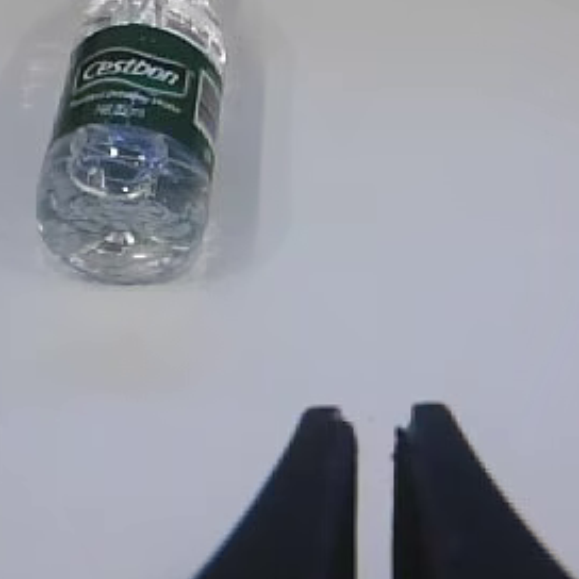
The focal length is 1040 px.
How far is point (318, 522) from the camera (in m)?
0.090
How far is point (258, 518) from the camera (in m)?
0.091
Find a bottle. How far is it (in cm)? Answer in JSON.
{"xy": [124, 194], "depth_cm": 35.6}
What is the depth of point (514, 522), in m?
0.090
